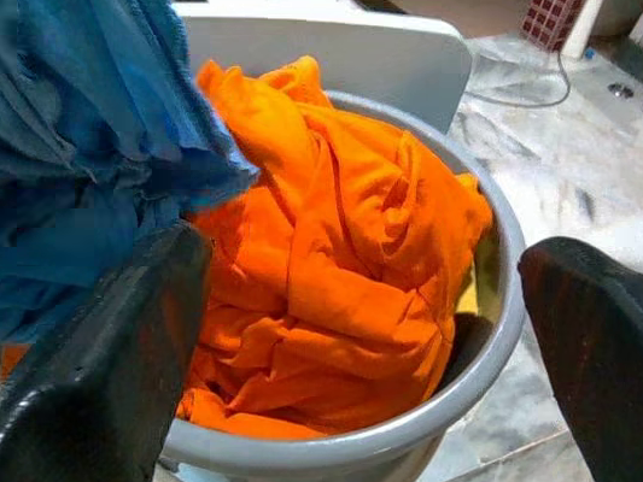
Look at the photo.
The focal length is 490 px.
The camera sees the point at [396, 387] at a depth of 11.5 in.
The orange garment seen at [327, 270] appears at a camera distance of 10.8 in.
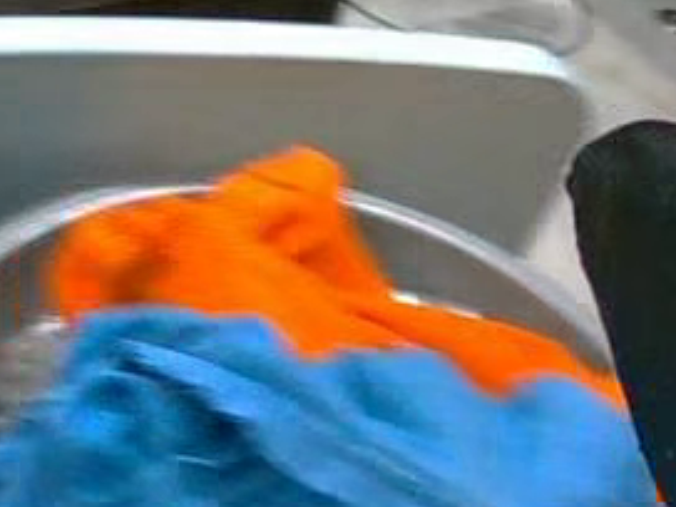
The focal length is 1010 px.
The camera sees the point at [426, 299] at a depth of 17.8 in.
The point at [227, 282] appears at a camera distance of 11.9 in.
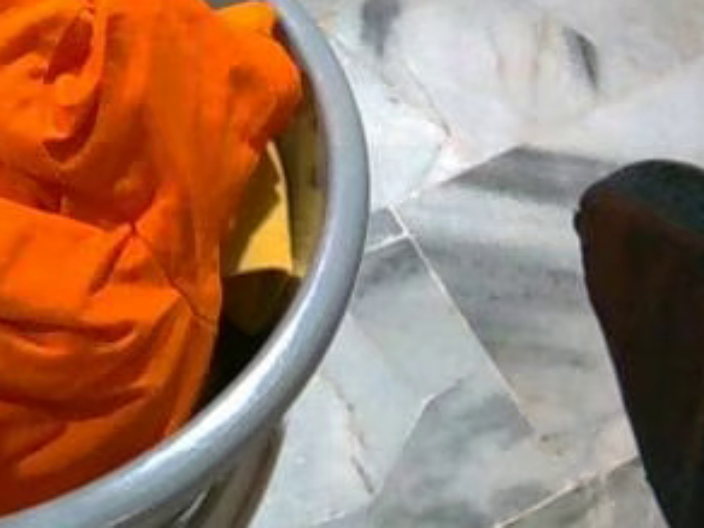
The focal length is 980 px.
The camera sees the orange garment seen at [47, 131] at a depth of 10.9 in.
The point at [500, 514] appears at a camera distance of 36.9 in.
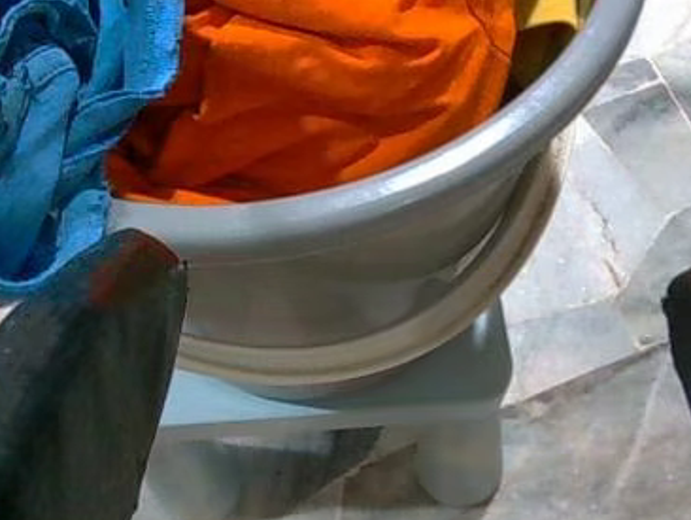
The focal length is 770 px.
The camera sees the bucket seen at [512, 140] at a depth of 9.4 in.
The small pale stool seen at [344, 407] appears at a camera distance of 20.1 in.
